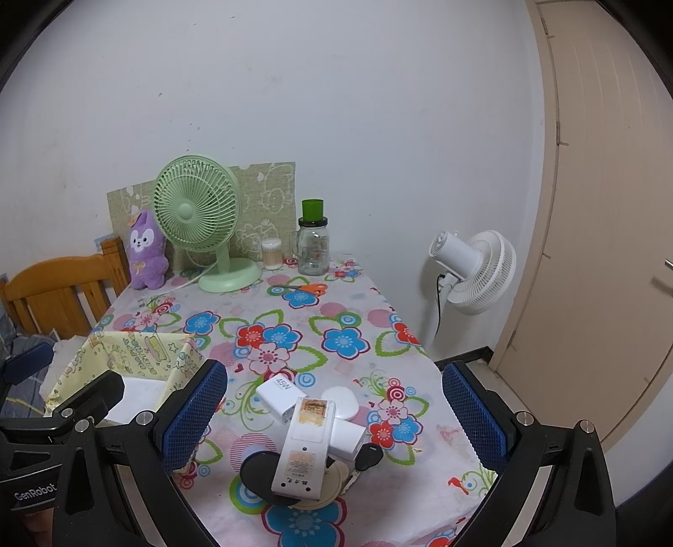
In this image, the depth of the spot at pixel (257, 350) is roughly 0.408 m.
The camera sees the floral-clothed table seen at (345, 311) at a depth of 0.514 m.
Measured from the camera, the flowered cloth seen at (319, 311) is 0.512 m away.
The depth at the spot at pixel (468, 387) is 0.083 m.
Taking depth into account, the floral-clothed table seen at (345, 311) and the flowered cloth seen at (319, 311) are 0.052 m apart.
